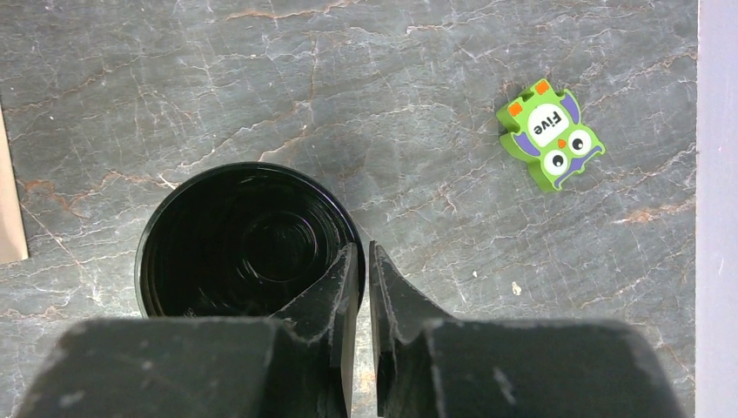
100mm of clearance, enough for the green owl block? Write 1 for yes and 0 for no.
1
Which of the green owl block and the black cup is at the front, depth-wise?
the black cup
